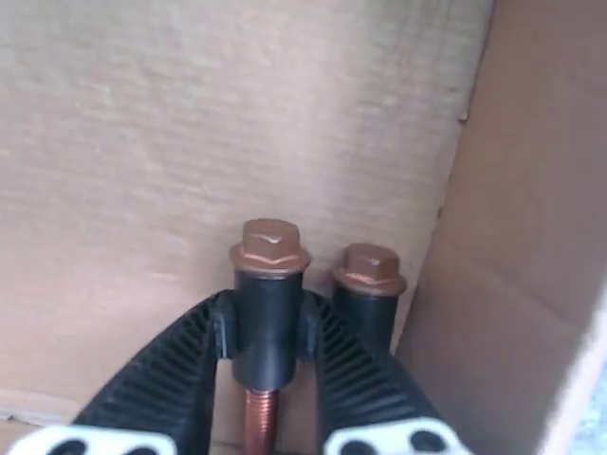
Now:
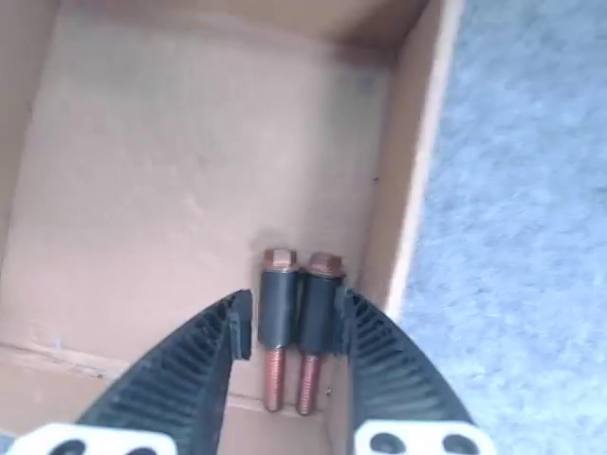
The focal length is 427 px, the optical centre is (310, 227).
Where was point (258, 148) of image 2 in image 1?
[238, 61]
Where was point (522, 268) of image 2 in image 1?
out of view
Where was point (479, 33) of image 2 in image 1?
out of view
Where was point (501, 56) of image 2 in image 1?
out of view
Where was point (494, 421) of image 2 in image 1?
out of view
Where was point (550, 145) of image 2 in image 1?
out of view
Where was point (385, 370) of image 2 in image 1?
on the gripper
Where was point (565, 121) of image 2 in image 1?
out of view
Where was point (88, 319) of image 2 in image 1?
out of view
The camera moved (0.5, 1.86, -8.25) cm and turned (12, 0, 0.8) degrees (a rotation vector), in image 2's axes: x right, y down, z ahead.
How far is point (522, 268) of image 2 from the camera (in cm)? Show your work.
Same point in image 1: out of view, so can't triangulate
Depth ≈ 21.0 cm
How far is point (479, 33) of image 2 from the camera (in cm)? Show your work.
Same point in image 1: out of view, so can't triangulate
Depth ≈ 21.2 cm
